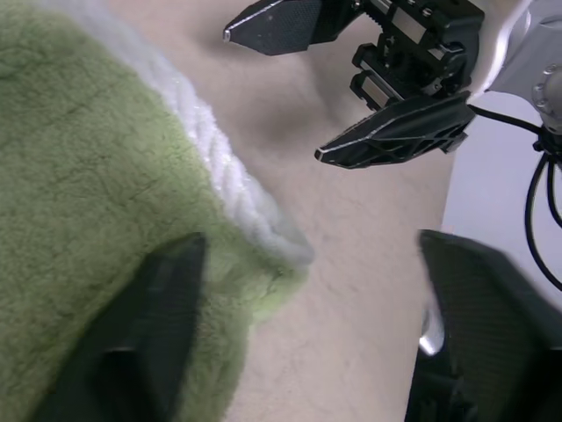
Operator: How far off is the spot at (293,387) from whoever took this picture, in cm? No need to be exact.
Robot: 15 centimeters
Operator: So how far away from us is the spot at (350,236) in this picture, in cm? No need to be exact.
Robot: 21 centimeters
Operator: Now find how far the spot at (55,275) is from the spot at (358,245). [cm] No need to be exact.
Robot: 16 centimeters
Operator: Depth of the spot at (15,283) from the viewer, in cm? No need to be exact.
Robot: 8 centimeters
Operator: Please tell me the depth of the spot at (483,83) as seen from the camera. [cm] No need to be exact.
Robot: 17 centimeters
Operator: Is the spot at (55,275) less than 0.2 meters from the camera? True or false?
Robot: true
